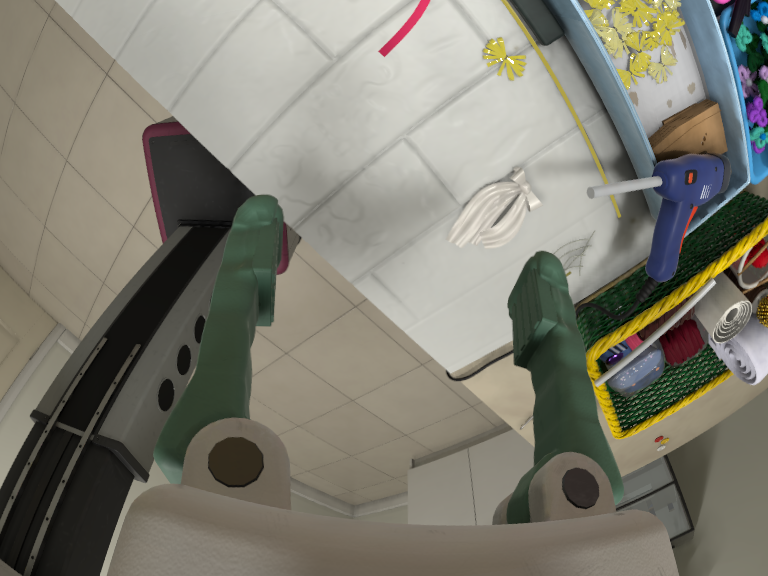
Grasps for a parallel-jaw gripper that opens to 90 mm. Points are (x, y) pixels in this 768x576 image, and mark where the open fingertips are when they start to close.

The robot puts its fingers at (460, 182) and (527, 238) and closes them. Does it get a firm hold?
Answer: Yes

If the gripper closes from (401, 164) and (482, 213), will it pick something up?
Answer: No

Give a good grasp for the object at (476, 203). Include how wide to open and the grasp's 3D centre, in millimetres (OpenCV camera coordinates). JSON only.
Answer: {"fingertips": [[468, 186], [522, 232]], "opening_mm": 67, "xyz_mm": [96, -66, 300]}

